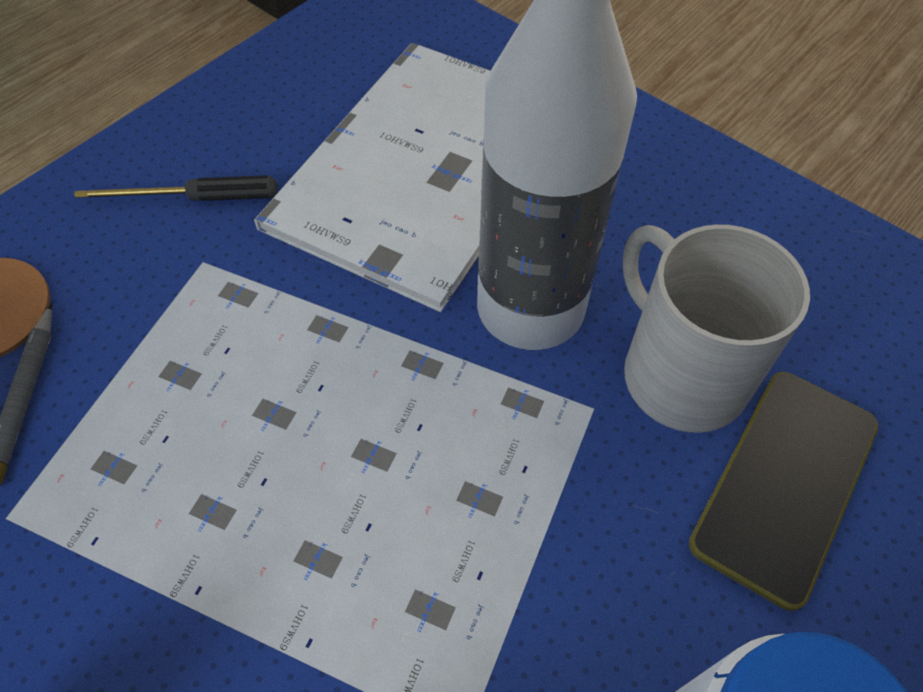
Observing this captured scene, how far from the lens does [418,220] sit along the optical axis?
22.89 inches

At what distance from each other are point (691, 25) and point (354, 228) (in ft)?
5.405

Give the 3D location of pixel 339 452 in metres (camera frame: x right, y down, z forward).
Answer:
(-0.076, 0.066, 0.496)

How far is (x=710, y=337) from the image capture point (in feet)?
1.375

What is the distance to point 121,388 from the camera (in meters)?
0.519

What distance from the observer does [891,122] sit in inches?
69.09

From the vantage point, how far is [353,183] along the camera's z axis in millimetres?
601

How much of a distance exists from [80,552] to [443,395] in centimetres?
23.4

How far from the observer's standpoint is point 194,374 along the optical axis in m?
0.525

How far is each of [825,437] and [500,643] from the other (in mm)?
238

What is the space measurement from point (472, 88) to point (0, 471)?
1.456 feet

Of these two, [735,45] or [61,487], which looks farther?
[735,45]

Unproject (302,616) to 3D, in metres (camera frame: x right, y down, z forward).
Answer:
(-0.089, 0.151, 0.443)

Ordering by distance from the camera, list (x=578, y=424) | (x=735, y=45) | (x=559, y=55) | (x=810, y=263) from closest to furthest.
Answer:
(x=559, y=55), (x=578, y=424), (x=810, y=263), (x=735, y=45)

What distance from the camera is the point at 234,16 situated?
1.940 meters

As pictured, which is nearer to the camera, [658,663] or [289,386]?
[658,663]

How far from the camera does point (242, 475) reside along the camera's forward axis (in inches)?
19.20
